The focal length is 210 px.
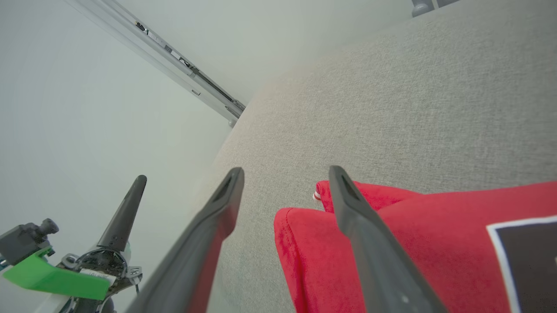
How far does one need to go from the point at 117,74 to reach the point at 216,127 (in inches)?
17.36

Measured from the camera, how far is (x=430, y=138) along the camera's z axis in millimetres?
189

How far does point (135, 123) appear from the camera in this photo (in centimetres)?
86.3

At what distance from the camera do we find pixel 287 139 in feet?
1.163

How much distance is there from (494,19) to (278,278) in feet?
1.180

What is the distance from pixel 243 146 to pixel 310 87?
0.191m

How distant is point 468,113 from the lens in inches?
6.98

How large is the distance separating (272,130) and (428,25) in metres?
0.281

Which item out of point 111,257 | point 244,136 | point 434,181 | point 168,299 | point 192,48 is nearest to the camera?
point 168,299

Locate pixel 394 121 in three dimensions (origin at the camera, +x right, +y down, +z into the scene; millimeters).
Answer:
(123, -34, 225)

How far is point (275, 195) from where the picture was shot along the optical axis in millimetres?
306

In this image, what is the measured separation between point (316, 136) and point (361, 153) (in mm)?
82

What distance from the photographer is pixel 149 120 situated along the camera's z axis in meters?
0.889

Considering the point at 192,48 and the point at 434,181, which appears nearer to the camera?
the point at 434,181

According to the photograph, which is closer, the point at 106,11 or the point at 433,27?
the point at 433,27

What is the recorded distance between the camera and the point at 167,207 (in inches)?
36.15

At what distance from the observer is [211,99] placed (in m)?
1.063

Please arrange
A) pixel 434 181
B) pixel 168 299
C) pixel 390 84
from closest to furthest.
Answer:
pixel 168 299 < pixel 434 181 < pixel 390 84

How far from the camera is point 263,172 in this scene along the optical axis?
0.357m

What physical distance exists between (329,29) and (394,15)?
19.3 cm

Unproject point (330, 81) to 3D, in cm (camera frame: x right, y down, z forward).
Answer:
(8.9, -12.3, 36.1)

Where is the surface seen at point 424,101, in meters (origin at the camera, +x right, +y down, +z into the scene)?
(0.147, -0.053, 0.213)

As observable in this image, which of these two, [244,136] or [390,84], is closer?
[390,84]
